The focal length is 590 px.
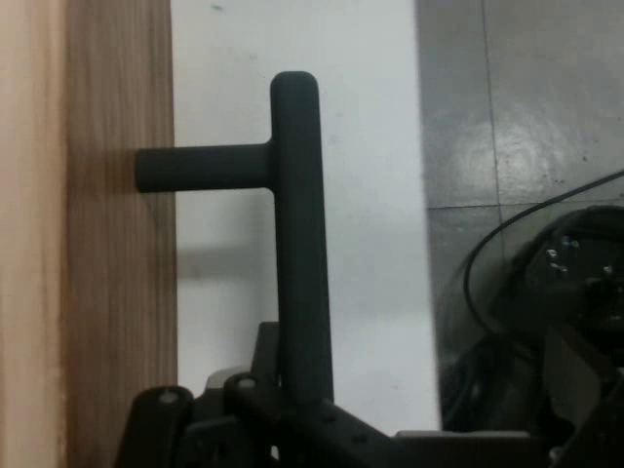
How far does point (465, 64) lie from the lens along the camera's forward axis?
0.849 metres

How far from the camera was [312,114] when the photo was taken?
14.5 cm

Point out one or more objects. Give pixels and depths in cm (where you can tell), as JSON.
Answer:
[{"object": "wooden drawer", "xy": [117, 292]}, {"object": "drawer handle", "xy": [297, 234], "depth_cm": 13.7}]

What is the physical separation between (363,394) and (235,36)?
0.160m

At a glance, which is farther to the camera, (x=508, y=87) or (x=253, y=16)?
(x=508, y=87)

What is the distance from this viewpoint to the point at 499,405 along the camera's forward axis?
2.064ft

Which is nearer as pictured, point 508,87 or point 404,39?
point 404,39

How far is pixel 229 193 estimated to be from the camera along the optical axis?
249 mm

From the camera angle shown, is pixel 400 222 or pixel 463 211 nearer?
pixel 400 222

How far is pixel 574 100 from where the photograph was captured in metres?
0.843

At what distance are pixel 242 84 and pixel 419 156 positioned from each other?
82 mm

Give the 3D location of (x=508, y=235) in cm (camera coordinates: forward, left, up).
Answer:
(80.8, -26.7, -0.3)

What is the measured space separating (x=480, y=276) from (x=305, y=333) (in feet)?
2.321

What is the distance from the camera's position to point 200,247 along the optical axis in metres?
0.247

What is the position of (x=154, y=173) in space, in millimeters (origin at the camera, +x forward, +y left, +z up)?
(153, 41, 16)

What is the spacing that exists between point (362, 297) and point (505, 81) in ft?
2.295

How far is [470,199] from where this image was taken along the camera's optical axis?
827 millimetres

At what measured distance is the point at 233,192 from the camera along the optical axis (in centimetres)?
24.9
